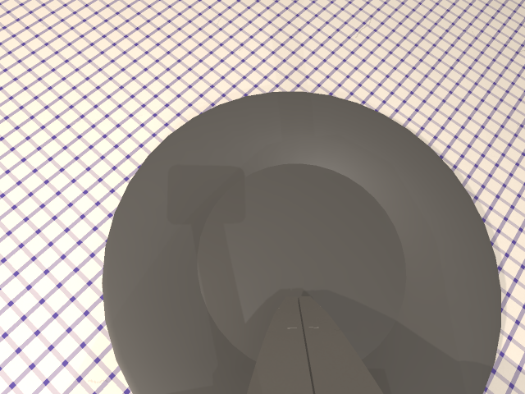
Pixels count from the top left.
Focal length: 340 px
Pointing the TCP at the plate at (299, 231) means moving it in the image up.
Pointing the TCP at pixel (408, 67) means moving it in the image up.
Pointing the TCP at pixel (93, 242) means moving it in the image up.
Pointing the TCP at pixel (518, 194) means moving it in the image up.
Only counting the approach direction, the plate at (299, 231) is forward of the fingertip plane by 36 millimetres.
